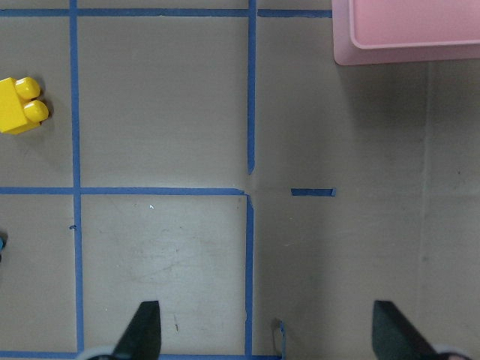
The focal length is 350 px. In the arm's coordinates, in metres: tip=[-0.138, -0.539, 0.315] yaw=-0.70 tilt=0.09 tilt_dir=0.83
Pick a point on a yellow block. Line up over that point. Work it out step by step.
Yellow block: pixel (20, 105)
Going straight down, the gripper lands at: (252, 217)
Gap right in the picture ≈ -0.295 m
Gap up in the picture ≈ 0.156 m
Picture right, in the arm's axes = (cos(yaw), sin(yaw)) = (cos(-0.70), sin(-0.70)) = (0.765, -0.644)
Picture up, in the arm's axes = (-sin(yaw), cos(yaw)) = (0.644, 0.765)
Move = gap right · picture right + gap up · picture up = -0.295 · (0.765, -0.644) + 0.156 · (0.644, 0.765) = (-0.125, 0.309) m
Target = tip + move = (-0.138, -0.539) + (-0.125, 0.309) = (-0.263, -0.230) m
Length of the move = √((-0.125)² + 0.309²) = 0.333 m
Lined up already (within 0.02 m)? 0.333 ≥ 0.02, so no
